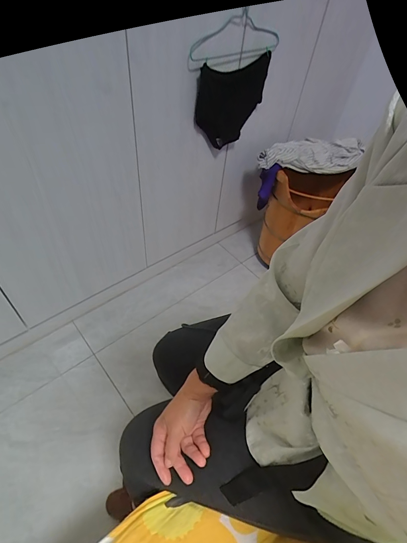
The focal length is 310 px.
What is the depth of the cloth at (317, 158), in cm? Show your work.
Edges: (258, 156), (361, 156)
Actual span ≈ 38.0 cm
Span in the image = 361 - 258 = 103 px
Distance from the camera = focal length × actual span / span in the image = 310 × 38.0 / 103 = 114.4 cm
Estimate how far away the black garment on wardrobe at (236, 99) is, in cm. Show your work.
Edges: (269, 50), (215, 148)
Actual span ≈ 34.0 cm
Span in the image = √((269 - 215)² + (148 - 50)²) = 112 px
Distance from the camera = focal length × actual span / span in the image = 310 × 34.0 / 112 = 94.1 cm
